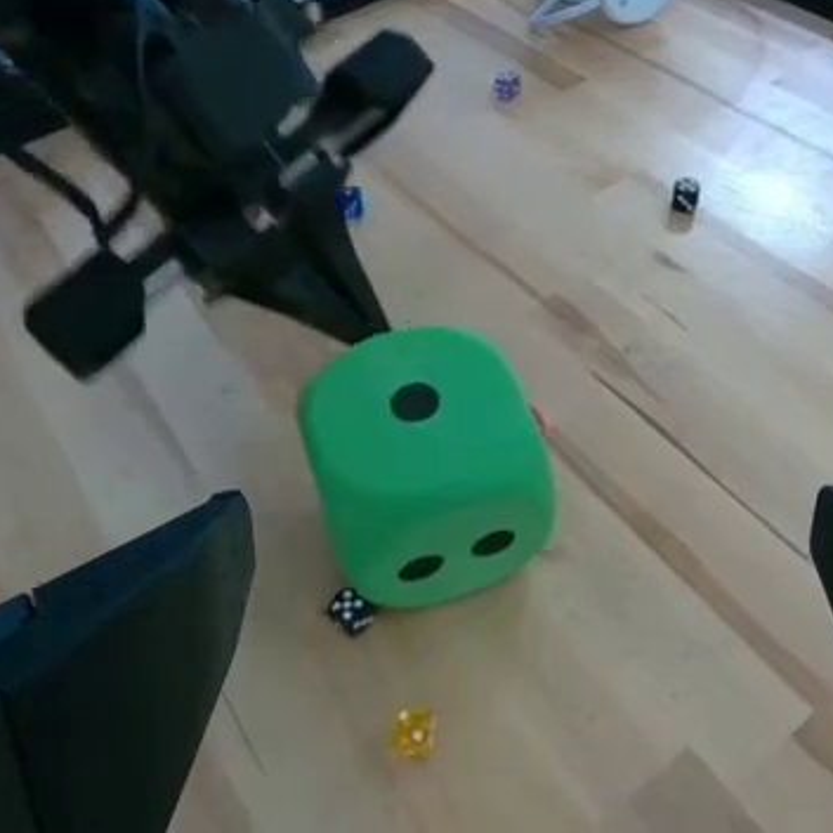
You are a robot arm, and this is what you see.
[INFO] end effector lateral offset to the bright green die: 3.2 cm to the left
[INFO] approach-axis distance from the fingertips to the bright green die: 14.0 cm
